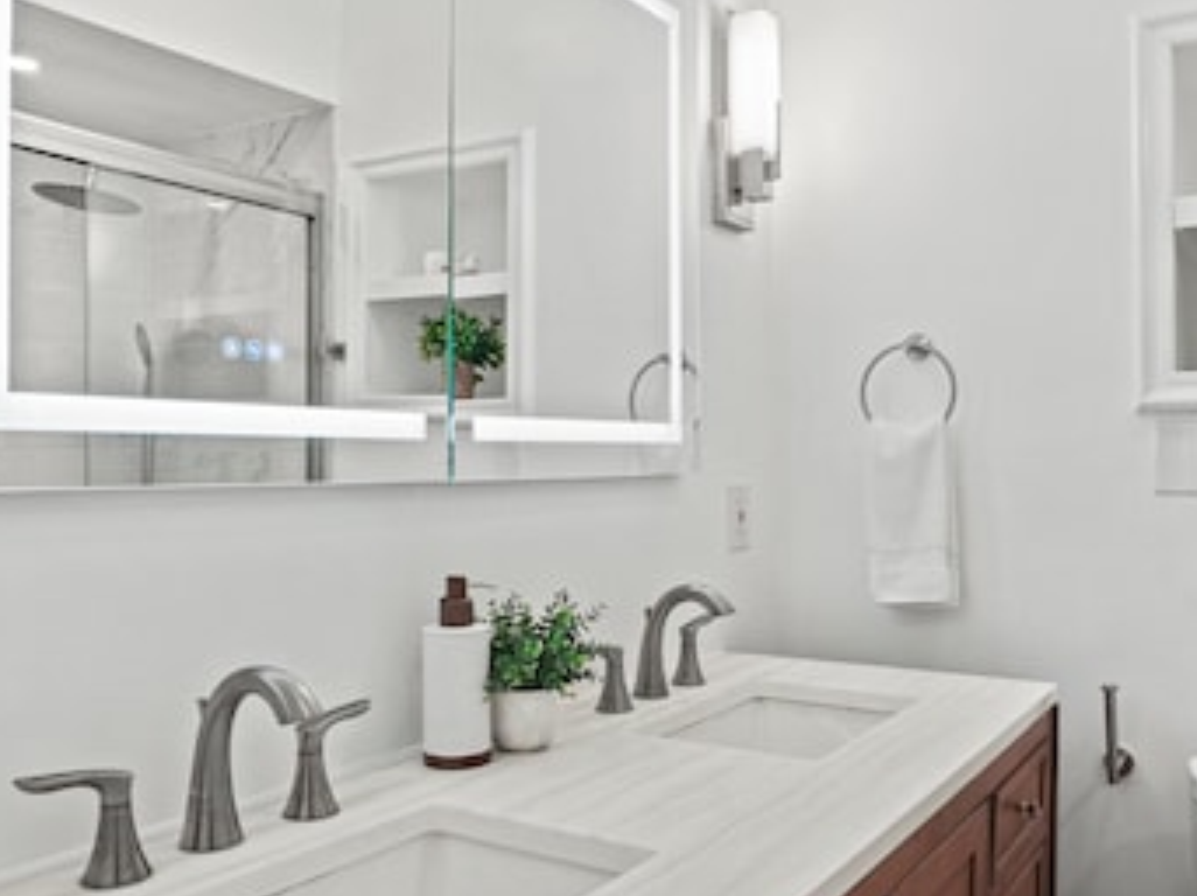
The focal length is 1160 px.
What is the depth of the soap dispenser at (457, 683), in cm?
138.0
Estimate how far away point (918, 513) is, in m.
2.150
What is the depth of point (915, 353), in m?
2.221
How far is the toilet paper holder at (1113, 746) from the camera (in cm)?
201.6
